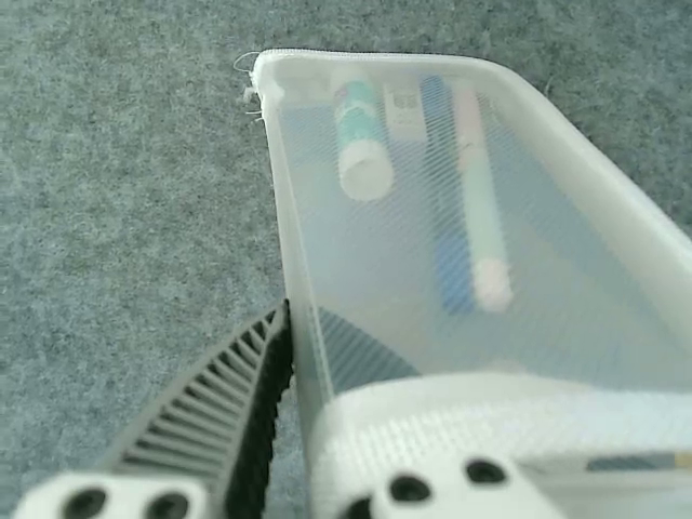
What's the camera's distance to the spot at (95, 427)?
23.4 cm.
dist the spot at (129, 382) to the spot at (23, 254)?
8.3 cm.
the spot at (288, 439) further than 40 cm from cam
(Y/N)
N.
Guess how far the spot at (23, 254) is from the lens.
24.2 cm.
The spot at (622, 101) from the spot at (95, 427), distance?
31.6 cm.
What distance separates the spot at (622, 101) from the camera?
26.4 cm.
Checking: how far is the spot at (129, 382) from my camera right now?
23.6 cm.
